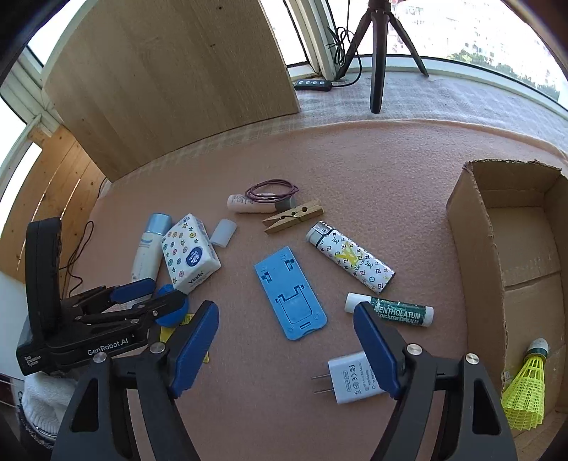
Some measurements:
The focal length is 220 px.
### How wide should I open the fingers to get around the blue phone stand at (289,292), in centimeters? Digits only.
3.8

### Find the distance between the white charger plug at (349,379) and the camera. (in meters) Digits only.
0.125

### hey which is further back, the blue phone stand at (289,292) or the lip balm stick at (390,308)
blue phone stand

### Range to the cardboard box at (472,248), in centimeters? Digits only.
11.6

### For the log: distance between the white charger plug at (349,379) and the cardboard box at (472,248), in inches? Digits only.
5.1

